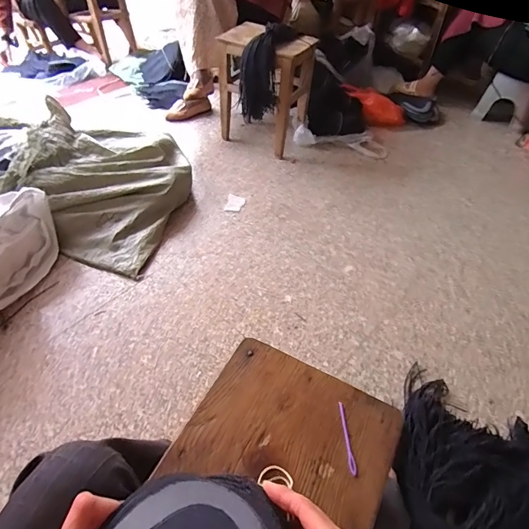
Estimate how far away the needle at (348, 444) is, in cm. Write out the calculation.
Opposite edges: (339, 401), (355, 477)
True size ≈ 9.2 cm
Size in the image = √((355 − 339)² + (477 − 401)²) = 78 px
Focal length ≈ 380 px
Distance from the camera = focal length × true size ÷ size in the image = 380 × 9.2 ÷ 78 = 44.8 cm
